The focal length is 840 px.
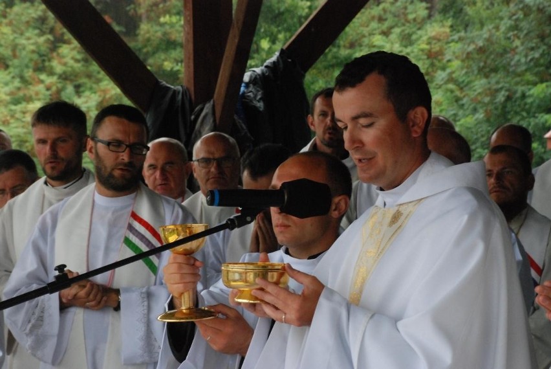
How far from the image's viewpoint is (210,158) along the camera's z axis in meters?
6.21

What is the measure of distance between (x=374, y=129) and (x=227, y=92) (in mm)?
3971

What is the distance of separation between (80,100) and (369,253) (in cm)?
1211

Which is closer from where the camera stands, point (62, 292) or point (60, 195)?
point (62, 292)

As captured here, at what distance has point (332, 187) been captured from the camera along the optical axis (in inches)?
151

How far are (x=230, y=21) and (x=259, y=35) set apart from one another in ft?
22.8

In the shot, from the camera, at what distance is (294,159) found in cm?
384

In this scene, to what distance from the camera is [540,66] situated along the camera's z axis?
1324cm

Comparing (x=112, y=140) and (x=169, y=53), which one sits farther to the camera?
(x=169, y=53)

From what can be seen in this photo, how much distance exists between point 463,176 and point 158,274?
2.18m

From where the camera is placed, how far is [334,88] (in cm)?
322

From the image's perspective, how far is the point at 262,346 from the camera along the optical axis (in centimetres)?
355

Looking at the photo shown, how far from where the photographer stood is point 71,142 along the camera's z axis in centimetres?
540

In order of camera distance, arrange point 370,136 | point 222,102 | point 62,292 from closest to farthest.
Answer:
point 370,136
point 62,292
point 222,102

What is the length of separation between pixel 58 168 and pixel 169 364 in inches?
78.9

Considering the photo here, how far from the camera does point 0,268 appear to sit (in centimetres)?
523

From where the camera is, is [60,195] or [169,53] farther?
[169,53]

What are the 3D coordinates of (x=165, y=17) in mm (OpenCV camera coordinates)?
(-1976, -3014, 15055)

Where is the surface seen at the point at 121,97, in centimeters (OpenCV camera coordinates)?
(-271, -153, 1472)

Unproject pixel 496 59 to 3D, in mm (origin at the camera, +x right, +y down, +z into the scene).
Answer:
(3597, -2038, 13602)

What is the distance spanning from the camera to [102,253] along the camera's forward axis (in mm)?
4727

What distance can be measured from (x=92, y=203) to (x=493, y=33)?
33.7ft

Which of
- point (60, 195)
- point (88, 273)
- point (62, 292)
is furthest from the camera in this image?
point (60, 195)
